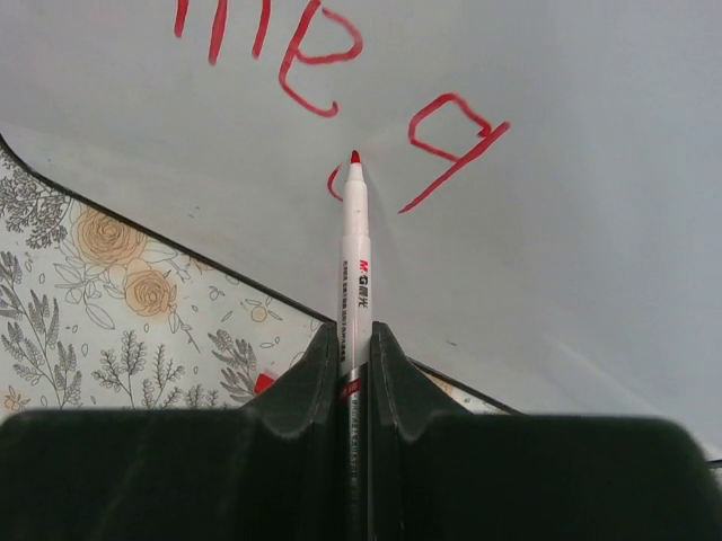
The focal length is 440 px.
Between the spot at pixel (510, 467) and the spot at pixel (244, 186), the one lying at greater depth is the spot at pixel (244, 186).
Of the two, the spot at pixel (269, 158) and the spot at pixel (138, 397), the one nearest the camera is the spot at pixel (269, 158).
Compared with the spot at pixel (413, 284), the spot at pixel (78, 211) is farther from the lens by thirty-nine millimetres.
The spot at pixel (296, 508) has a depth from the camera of forty-one millimetres.
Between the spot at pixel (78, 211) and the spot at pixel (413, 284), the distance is one hundred ninety-seven millimetres.
